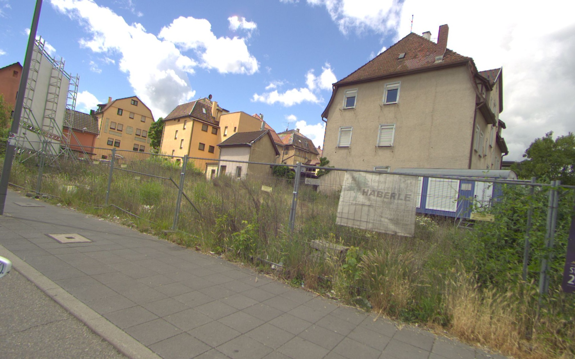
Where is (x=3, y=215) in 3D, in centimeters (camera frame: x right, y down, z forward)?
(-672, 64, 695)

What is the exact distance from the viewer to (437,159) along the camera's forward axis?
1846cm

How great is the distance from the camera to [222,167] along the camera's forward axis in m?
27.5

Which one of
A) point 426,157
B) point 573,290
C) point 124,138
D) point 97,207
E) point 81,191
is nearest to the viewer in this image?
point 573,290

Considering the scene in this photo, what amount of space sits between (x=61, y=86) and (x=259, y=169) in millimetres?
15033

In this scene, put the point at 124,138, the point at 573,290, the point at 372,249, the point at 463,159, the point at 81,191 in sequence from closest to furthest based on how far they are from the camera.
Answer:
the point at 573,290 → the point at 372,249 → the point at 81,191 → the point at 463,159 → the point at 124,138

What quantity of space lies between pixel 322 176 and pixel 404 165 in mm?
6535

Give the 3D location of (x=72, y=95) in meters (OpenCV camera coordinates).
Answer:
(-15.63, -6.39, 21.39)

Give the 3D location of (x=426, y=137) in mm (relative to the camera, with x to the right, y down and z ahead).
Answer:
(8897, -3099, 19048)

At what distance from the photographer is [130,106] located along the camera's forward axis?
199 ft

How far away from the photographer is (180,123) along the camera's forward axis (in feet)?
165

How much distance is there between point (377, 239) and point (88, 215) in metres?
8.05

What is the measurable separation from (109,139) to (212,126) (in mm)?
24259

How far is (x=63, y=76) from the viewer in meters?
20.3

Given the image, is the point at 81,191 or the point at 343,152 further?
the point at 343,152

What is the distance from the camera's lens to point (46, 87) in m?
18.2

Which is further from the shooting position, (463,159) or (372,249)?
(463,159)

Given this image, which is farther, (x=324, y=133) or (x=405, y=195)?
(x=324, y=133)

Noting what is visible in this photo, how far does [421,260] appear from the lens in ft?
19.7

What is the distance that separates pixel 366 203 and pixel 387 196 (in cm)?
33

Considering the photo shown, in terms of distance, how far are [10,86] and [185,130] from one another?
21180 millimetres

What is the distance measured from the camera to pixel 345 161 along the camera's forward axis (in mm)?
22826

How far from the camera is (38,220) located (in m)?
6.99
